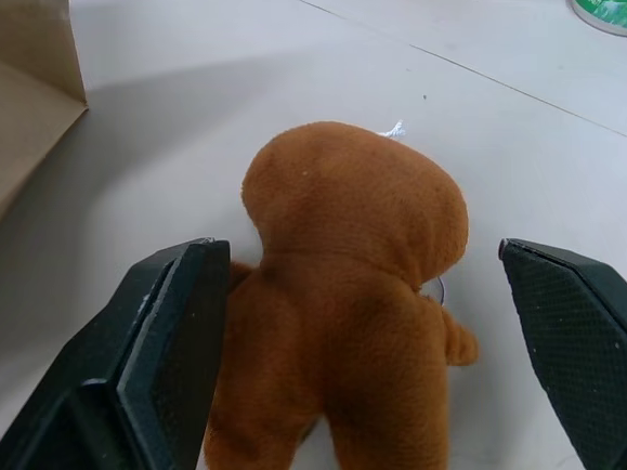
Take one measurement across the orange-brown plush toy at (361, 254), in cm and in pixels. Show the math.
Actual span ≈ 8.5 cm
Edge pixels: (333, 447), (379, 134)
Span in pixels = √((379 − 333)² + (447 − 134)²) = 316 px
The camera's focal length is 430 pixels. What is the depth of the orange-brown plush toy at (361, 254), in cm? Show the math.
Depth = focal length × actual span / span in pixels = 430 × 8.5 / 316 = 11.6 cm
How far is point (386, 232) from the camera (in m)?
0.111
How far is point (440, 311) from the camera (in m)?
0.110
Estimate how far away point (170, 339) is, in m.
0.063
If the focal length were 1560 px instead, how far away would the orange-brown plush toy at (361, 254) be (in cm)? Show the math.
Depth = focal length × actual span / span in pixels = 1560 × 8.5 / 316 = 42.0 cm
